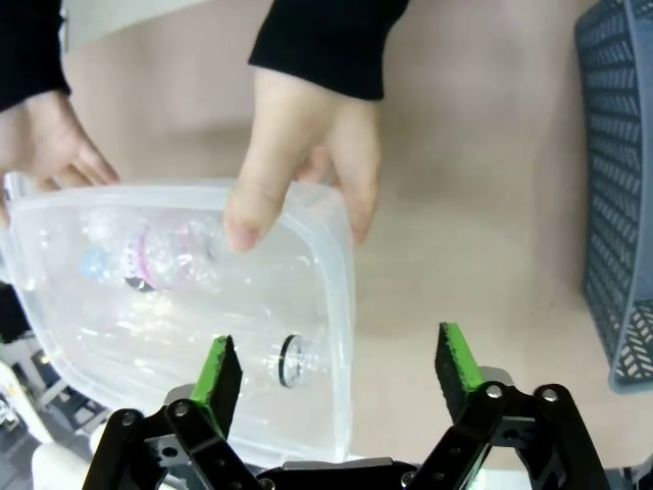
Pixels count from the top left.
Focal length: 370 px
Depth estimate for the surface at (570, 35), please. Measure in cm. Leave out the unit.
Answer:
22.7
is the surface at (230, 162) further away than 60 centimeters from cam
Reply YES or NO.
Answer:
NO
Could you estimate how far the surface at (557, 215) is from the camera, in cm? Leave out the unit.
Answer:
29.4
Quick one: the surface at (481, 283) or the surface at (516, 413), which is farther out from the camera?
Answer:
surface at (481, 283)
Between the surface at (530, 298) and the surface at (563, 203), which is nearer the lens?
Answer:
surface at (563, 203)
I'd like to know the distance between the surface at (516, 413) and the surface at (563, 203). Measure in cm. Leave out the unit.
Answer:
27.2
